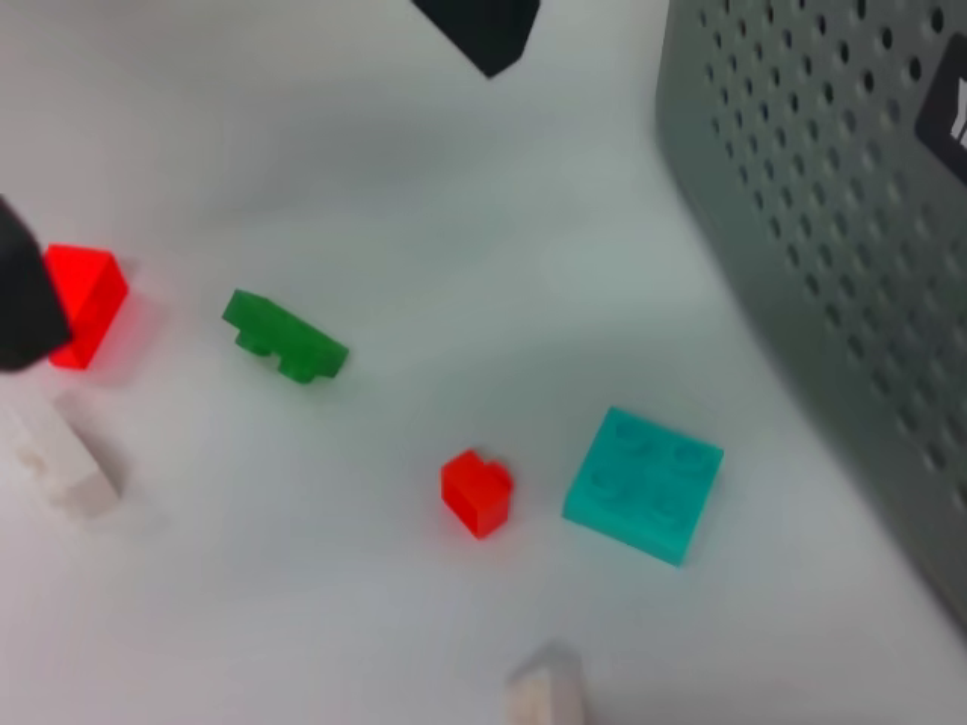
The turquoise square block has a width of 31 millimetres.
